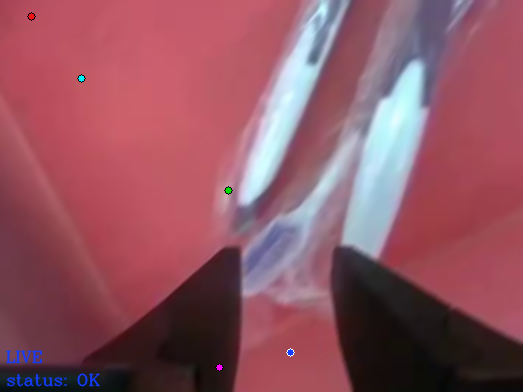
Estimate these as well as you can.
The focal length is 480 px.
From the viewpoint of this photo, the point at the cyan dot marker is 0.173 m away.
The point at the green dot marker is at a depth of 0.166 m.
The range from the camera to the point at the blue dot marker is 0.171 m.
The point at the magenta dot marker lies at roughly 0.070 m from the camera.
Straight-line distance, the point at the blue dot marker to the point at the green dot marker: 0.062 m.
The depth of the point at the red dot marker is 0.174 m.
